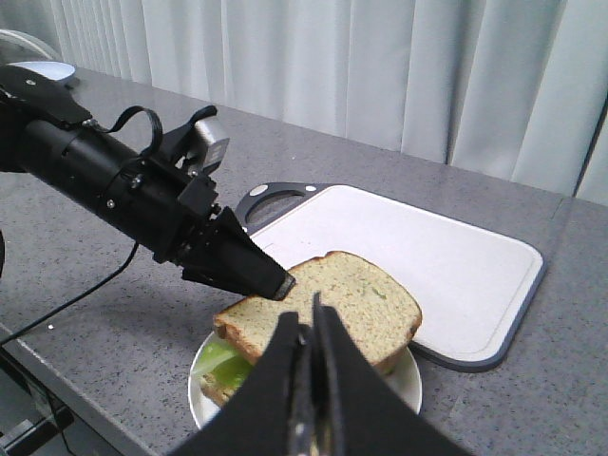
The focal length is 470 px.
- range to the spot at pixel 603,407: 37.6 cm
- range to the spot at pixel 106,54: 122.6 cm
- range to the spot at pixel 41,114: 32.1 cm
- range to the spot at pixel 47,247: 55.8 cm
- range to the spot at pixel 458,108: 75.1 cm
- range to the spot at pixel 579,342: 43.9 cm
